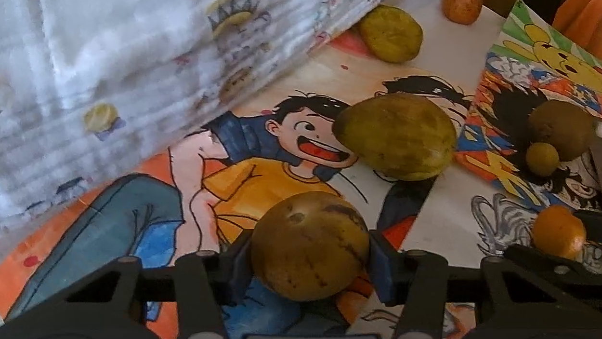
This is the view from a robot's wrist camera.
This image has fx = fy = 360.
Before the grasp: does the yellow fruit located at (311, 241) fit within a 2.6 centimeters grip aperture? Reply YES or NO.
NO
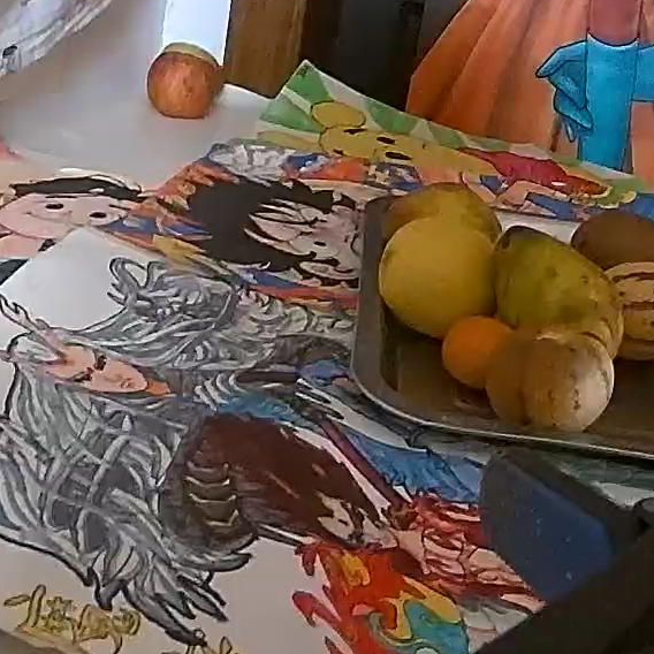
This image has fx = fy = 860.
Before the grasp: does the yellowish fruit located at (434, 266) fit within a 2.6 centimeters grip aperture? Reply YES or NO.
NO
